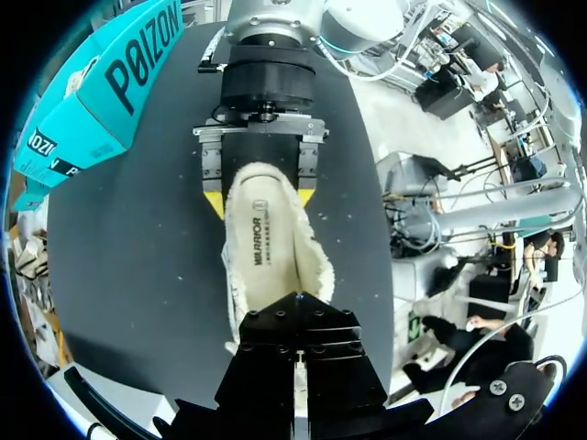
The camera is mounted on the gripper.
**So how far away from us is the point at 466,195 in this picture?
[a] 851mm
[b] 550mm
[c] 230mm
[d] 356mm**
[b] 550mm

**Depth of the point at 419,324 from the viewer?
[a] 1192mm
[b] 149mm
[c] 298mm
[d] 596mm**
[a] 1192mm

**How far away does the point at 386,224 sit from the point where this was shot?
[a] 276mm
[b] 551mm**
[a] 276mm

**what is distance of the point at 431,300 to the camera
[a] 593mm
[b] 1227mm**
[b] 1227mm

